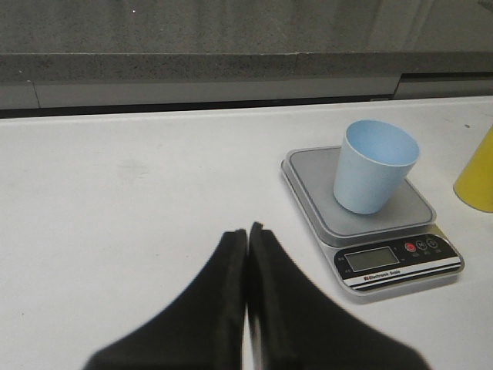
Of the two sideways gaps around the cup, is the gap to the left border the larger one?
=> yes
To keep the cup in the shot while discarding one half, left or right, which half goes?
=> left
